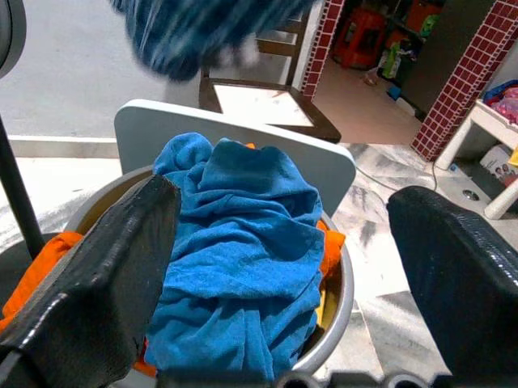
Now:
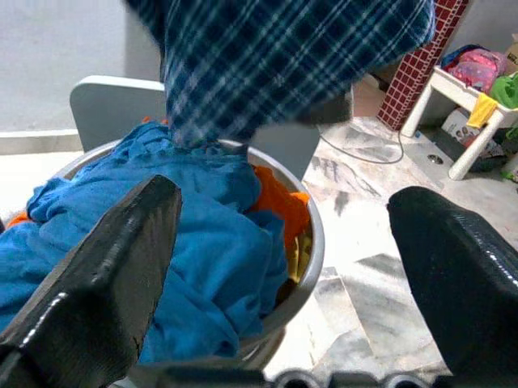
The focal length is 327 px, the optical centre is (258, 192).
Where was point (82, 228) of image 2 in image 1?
hidden
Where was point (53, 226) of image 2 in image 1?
hidden
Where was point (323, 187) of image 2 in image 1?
[350, 214]
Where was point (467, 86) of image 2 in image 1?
[511, 122]
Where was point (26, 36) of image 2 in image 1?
[80, 50]
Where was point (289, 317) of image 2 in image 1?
[313, 370]
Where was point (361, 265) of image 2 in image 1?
[384, 301]
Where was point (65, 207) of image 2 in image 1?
hidden
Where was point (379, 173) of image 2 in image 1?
hidden
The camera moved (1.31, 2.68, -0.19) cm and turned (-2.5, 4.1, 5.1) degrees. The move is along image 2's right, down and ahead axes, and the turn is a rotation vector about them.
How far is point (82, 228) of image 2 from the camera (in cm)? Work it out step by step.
Same point in image 1: hidden, so can't triangulate
Depth by eye ≈ 26.0 cm
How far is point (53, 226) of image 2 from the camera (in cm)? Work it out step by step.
Same point in image 1: hidden, so can't triangulate
Depth by eye ≈ 27.1 cm
